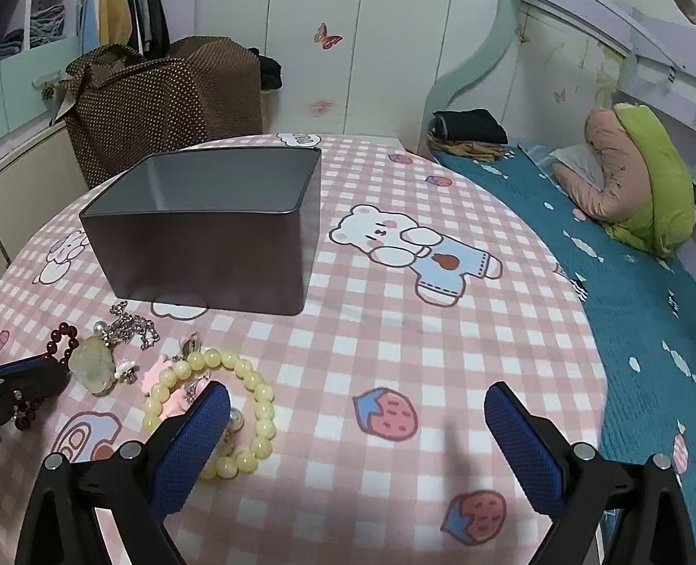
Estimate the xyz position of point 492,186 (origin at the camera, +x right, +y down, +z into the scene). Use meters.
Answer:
(0.521, -0.354, 1.038)

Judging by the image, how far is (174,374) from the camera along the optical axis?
0.454ft

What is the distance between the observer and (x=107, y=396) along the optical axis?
13.0 centimetres

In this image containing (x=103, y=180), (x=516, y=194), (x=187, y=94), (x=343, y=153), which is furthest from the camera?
(x=516, y=194)

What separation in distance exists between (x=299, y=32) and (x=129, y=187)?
4.571 ft

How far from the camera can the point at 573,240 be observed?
33.04 inches

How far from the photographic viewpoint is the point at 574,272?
2.339ft

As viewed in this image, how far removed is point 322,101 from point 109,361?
1.48 m

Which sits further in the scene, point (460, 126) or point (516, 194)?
point (460, 126)

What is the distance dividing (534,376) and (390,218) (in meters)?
0.17

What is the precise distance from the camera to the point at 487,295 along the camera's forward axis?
20.6 cm

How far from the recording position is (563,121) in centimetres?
128.5

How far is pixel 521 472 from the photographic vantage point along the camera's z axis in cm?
6.8

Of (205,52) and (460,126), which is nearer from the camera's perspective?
(205,52)

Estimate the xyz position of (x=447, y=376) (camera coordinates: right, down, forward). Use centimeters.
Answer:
(5.3, 4.9, 15.8)

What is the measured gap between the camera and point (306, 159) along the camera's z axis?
192mm

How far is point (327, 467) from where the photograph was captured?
0.396 ft

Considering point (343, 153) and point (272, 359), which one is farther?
point (343, 153)

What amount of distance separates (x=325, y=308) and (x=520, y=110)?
5.533 ft

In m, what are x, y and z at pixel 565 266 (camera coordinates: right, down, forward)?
(0.593, -0.051, 0.729)

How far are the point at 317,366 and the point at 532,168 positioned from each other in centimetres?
153.4

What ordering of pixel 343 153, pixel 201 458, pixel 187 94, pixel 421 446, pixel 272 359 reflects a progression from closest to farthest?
pixel 201 458 → pixel 421 446 → pixel 272 359 → pixel 343 153 → pixel 187 94

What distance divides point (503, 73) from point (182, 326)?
66.26 inches
